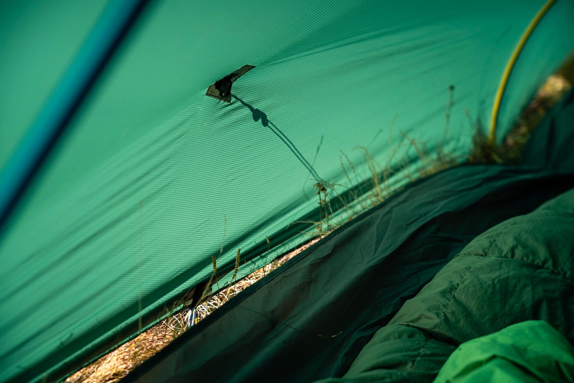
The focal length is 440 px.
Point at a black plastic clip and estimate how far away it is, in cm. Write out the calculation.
Position in the image: (226, 84)
Edge pixels: (211, 96), (252, 65)
Size in pixels = √((252 − 211)² + (96 − 65)²) = 51 px
Actual size ≈ 7.0 cm
Depth = focal length × actual size / size in pixels = 440 × 7.0 / 51 = 60.4 cm
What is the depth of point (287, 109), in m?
0.682
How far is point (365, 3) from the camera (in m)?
0.662
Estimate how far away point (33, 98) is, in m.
0.488
